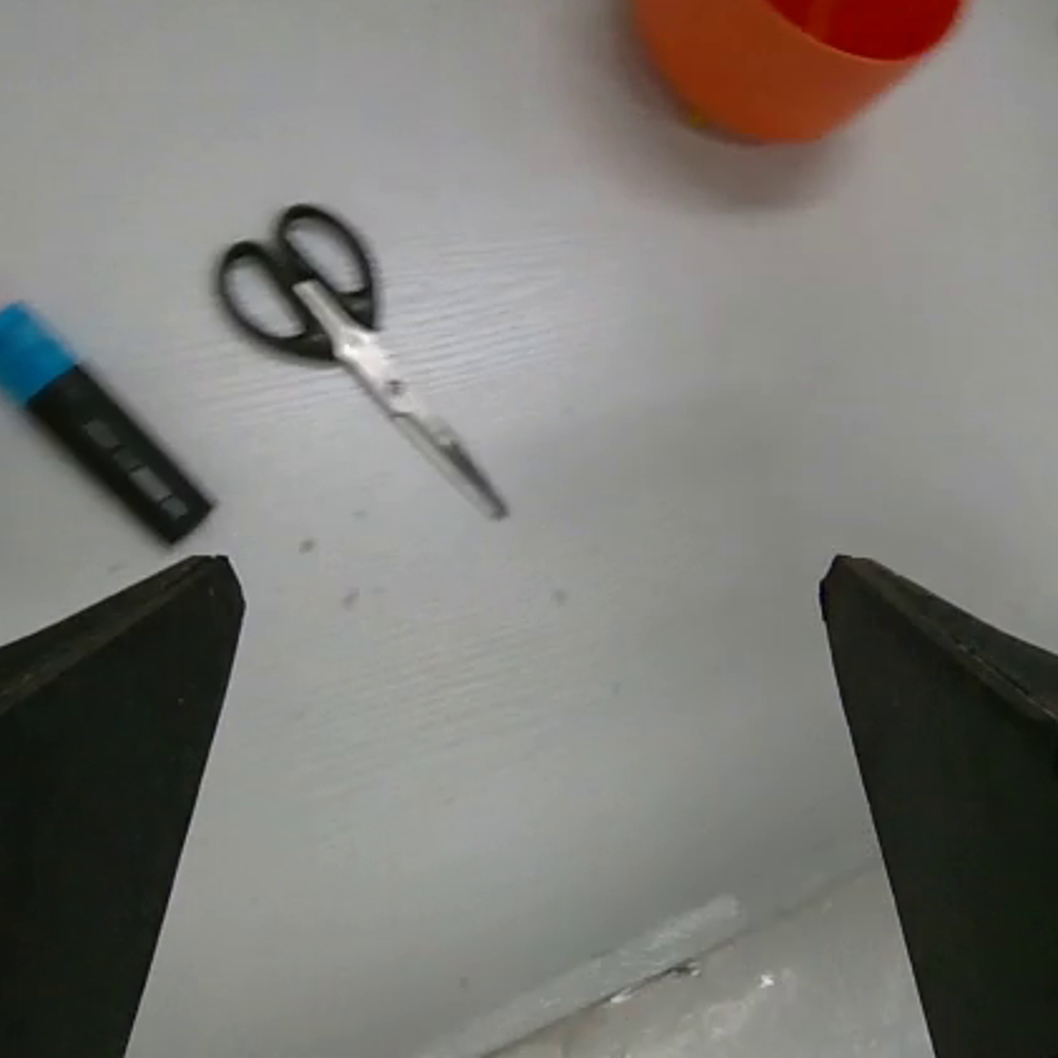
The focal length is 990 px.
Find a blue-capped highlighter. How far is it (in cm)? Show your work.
Location: (16, 348)
Edges: (65, 448), (113, 400)
Span in the image = sqrt((113 - 65)^2 + (448 - 400)^2) = 68 px
True span ≈ 2.4 cm
Distance from the camera = focal length * true span / span in the image = 990 * 2.4 / 68 = 34.9 cm
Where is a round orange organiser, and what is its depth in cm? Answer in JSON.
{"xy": [780, 13], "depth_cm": 44.4}
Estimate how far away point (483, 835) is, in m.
0.390
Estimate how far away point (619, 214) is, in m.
0.475
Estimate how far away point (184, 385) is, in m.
0.386
